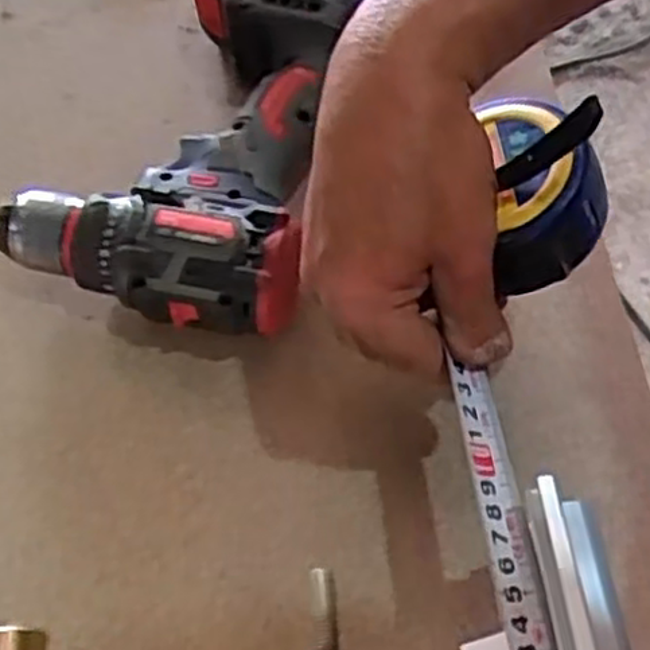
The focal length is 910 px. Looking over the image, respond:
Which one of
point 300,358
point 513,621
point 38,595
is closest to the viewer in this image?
point 513,621

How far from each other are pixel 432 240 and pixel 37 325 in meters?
0.231

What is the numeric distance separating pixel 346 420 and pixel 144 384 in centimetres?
9.9

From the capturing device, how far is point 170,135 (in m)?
0.525

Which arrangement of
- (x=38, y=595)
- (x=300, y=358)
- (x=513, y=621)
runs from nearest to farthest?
(x=513, y=621) → (x=38, y=595) → (x=300, y=358)

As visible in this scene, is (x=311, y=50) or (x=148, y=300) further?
(x=311, y=50)

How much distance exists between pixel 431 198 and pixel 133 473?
7.77 inches

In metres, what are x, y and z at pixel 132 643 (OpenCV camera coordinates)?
(-0.079, 0.131, 0.372)

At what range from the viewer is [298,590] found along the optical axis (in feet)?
1.268

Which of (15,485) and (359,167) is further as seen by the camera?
(15,485)

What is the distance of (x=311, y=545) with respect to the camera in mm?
397

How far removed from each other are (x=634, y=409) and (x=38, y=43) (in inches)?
15.74

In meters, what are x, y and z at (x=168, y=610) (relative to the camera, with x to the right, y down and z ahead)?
(-0.065, 0.119, 0.378)

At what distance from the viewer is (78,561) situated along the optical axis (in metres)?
0.392

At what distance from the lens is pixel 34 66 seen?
538mm

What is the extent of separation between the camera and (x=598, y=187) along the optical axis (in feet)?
1.136

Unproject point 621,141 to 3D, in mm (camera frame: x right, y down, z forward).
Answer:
(577, -356, 1760)

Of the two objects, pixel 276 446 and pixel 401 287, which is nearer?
pixel 401 287

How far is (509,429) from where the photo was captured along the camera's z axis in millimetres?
424

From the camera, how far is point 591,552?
320 millimetres

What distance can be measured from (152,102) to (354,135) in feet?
0.826

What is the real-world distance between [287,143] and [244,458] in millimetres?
158

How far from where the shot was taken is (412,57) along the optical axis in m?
0.301
